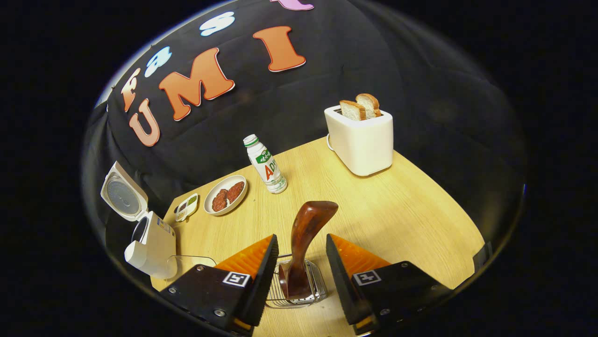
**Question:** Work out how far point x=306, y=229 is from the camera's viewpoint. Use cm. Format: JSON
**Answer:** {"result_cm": 10.8}

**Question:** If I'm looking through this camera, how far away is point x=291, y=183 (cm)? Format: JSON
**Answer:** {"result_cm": 44.0}

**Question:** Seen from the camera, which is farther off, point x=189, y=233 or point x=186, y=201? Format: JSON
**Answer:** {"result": "point x=186, y=201"}

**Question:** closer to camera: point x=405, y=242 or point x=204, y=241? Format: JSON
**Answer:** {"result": "point x=405, y=242"}

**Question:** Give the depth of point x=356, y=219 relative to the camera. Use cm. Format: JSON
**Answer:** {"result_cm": 26.8}

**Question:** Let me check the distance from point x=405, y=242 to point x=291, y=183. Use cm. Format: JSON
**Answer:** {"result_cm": 34.7}

